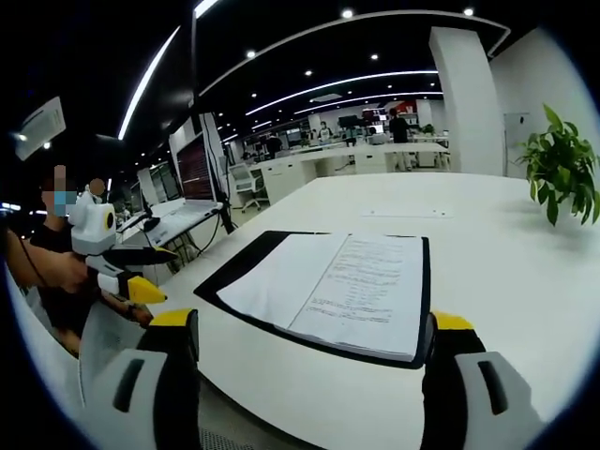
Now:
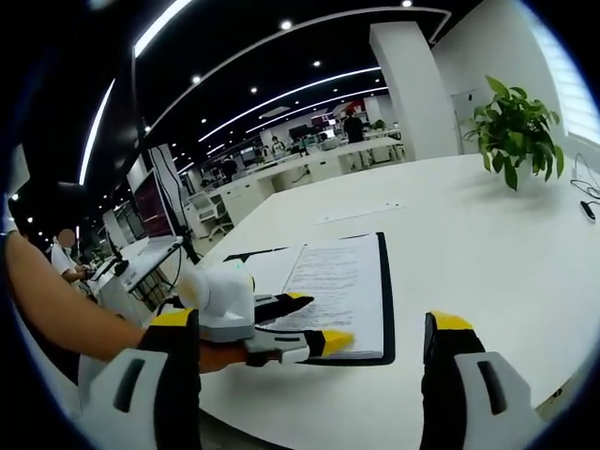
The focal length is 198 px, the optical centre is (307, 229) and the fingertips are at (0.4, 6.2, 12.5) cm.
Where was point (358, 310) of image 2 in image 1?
[397, 310]
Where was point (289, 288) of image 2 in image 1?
[329, 274]
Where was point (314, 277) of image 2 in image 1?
[356, 268]
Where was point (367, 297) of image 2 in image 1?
[407, 298]
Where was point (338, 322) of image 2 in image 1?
[376, 319]
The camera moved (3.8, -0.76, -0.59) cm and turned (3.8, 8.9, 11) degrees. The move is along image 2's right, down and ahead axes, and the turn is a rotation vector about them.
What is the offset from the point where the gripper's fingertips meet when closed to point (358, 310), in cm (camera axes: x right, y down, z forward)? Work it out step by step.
Same point in image 1: (397, 310)
Lens distortion: too large to triangulate
Depth ≈ 26.8 cm
Right of the camera ≈ 7.5 cm
Down from the camera ≈ 11.9 cm
From the fingertips = (right, down, depth) − fingertips = (7.5, 11.9, 26.8) − (0.4, 6.2, 12.5) = (7.1, 5.7, 14.3) cm
Between the fingers? no
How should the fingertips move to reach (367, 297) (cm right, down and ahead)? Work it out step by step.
Same point in image 1: (407, 298)
Lens distortion: too large to triangulate
Depth ≈ 28.6 cm
Right of the camera ≈ 9.3 cm
Down from the camera ≈ 10.5 cm
From the fingertips = (right, down, depth) − fingertips = (9.3, 10.5, 28.6) − (0.4, 6.2, 12.5) = (8.9, 4.3, 16.1) cm
Between the fingers? no
